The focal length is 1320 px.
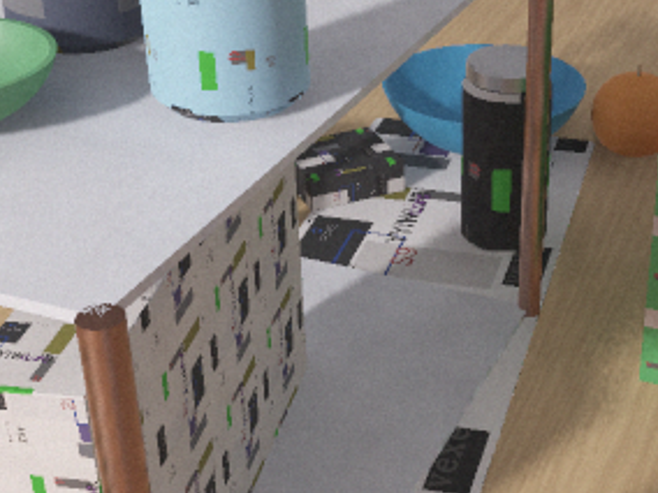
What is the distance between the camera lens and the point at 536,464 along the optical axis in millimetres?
803

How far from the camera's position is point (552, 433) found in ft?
2.715

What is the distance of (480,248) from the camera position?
3.346 feet

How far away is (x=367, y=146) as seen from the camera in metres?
1.121

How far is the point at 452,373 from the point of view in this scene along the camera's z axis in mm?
878

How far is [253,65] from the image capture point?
0.558 m
